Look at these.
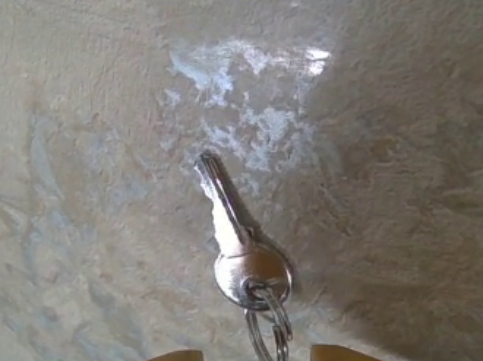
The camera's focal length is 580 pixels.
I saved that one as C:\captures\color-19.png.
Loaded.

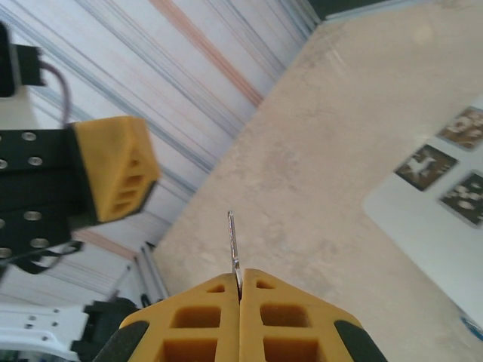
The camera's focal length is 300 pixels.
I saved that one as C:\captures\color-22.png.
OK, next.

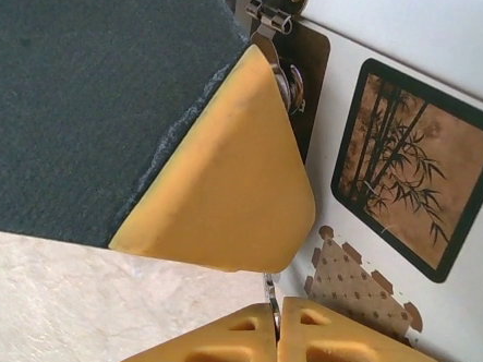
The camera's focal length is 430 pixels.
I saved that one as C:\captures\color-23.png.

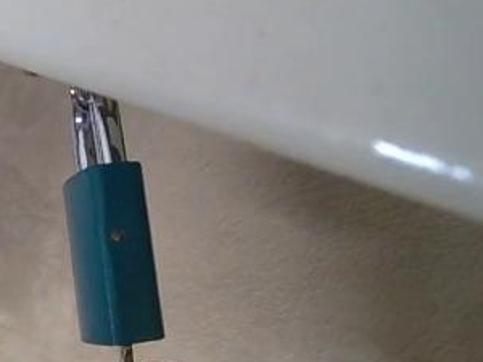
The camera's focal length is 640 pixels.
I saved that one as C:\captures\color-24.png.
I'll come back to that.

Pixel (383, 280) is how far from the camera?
0.117 meters
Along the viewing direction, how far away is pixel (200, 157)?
0.145 meters
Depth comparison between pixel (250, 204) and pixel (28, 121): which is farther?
Pixel (28, 121)
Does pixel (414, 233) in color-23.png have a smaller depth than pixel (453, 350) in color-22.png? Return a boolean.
True
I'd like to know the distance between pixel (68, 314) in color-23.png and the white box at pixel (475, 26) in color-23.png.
0.250 meters
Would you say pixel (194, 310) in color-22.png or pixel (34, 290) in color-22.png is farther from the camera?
Pixel (34, 290) in color-22.png
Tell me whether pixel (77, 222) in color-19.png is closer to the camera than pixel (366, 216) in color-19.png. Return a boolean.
False
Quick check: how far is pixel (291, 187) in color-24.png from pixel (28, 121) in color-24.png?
0.099 meters
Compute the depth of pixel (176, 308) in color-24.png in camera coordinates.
0.145 meters
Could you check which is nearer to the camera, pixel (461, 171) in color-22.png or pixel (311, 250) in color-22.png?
Pixel (461, 171) in color-22.png
